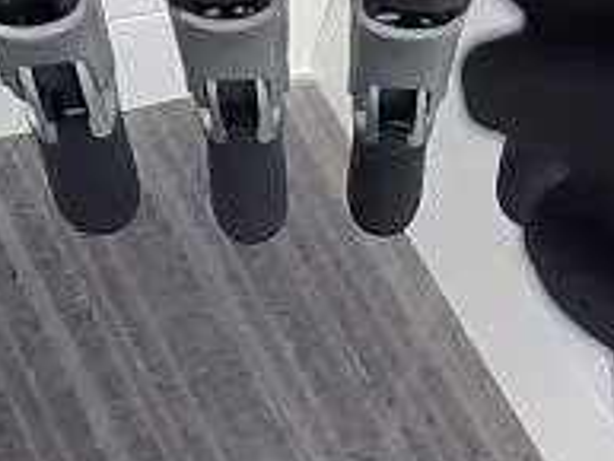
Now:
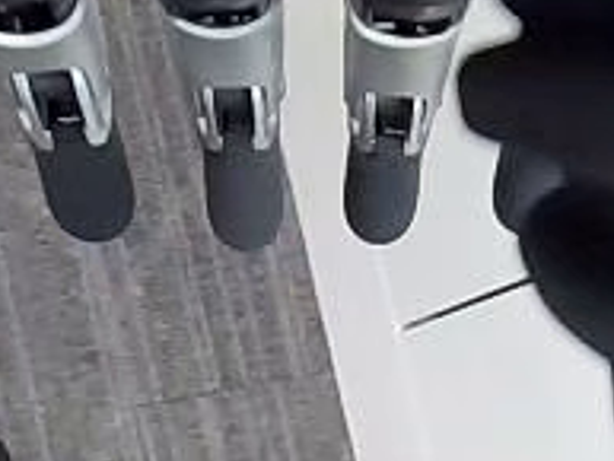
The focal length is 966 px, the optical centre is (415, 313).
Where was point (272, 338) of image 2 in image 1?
out of view
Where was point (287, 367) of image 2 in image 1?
out of view
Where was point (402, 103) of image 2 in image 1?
on the gripper
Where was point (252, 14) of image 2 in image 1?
on the gripper
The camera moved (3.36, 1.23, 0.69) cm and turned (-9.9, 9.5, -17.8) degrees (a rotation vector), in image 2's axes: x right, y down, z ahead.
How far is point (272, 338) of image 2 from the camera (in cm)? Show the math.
Same point in image 1: out of view, so can't triangulate
Depth by eye ≈ 70.3 cm
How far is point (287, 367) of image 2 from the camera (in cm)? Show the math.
Same point in image 1: out of view, so can't triangulate
Depth by eye ≈ 70.6 cm
